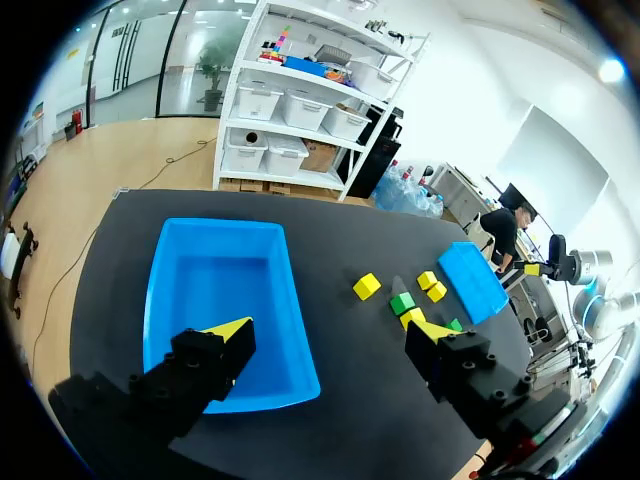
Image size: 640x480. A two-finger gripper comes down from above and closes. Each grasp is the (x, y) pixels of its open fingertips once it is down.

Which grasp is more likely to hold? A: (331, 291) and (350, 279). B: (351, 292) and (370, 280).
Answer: B

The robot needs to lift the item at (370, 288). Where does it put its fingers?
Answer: [[344, 284], [382, 297]]

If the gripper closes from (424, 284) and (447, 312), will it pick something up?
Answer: No

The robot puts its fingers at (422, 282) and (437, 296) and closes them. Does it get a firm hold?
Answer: No

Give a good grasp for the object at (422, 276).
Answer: [[416, 273], [440, 301]]

